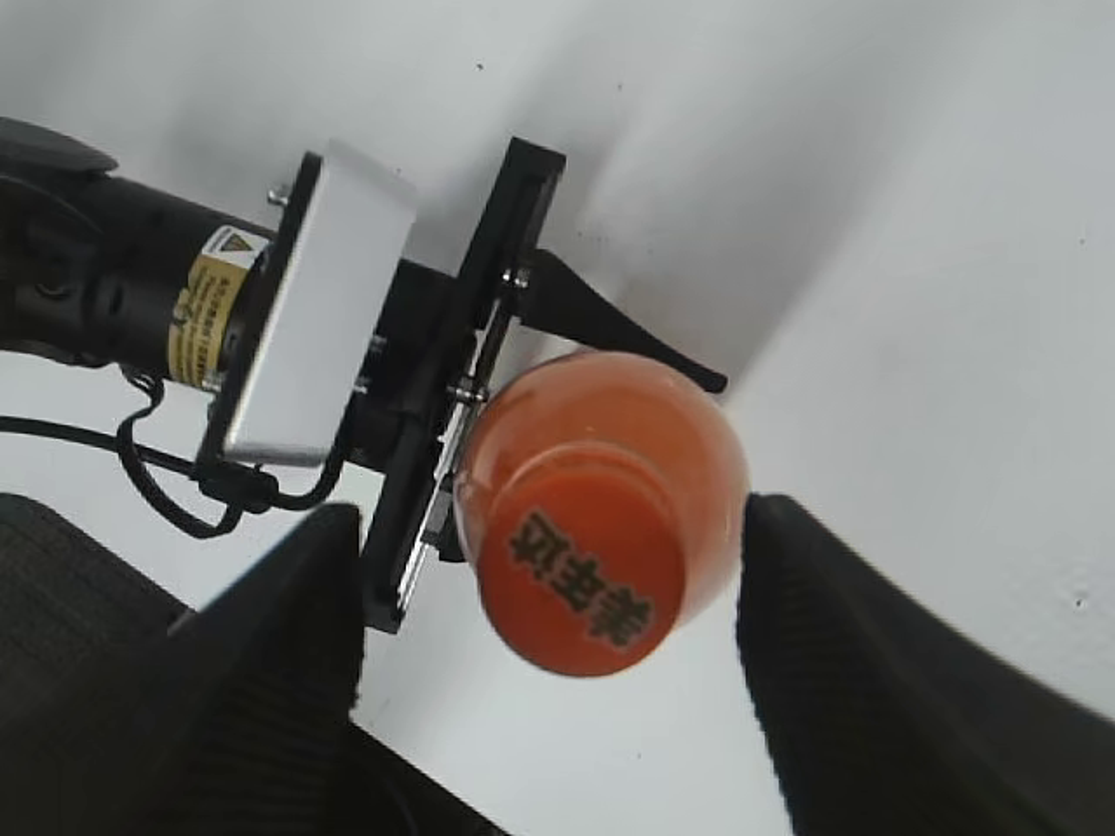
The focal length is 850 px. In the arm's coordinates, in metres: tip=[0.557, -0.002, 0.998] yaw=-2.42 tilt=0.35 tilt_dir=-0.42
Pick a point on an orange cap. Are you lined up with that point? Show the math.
Orange cap: at (582, 558)
Going straight down, the gripper lands at: (553, 564)
Gap right in the image ~ 0.005 m
Gap up in the image ~ 0.002 m
Image right, in the arm's axes = (cos(yaw), sin(yaw)) = (cos(-2.42), sin(-2.42)) = (-0.751, -0.661)
Image up, in the arm's axes = (-sin(yaw), cos(yaw)) = (0.661, -0.751)
Move = gap right * image right + gap up * image up = 0.005 * (-0.751, -0.661) + 0.002 * (0.661, -0.751) = (-0.002, -0.005) m
Target = tip + move = (0.557, -0.002) + (-0.002, -0.005) = (0.555, -0.007) m
Length of the move = sqrt((-0.002)**2 + (-0.005)**2) = 0.005 m
Lined up (within 0.02 m)? 0.005 < 0.02, so yes
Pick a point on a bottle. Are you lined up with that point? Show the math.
Bottle: at (601, 488)
Going straight down, the gripper lands at: (553, 564)
Gap right in the image ~ 0.006 m
Gap up in the image ~ 0.012 m
Image right, in the arm's axes = (cos(yaw), sin(yaw)) = (cos(-2.42), sin(-2.42)) = (-0.751, -0.661)
Image up, in the arm's axes = (-sin(yaw), cos(yaw)) = (0.661, -0.751)
Move = gap right * image right + gap up * image up = 0.006 * (-0.751, -0.661) + 0.012 * (0.661, -0.751) = (0.003, -0.013) m
Target = tip + move = (0.557, -0.002) + (0.003, -0.013) = (0.560, -0.015) m
Length of the move = sqrt(0.003**2 + (-0.013)**2) = 0.013 m
Lined up (within 0.02 m)? 0.013 < 0.02, so yes
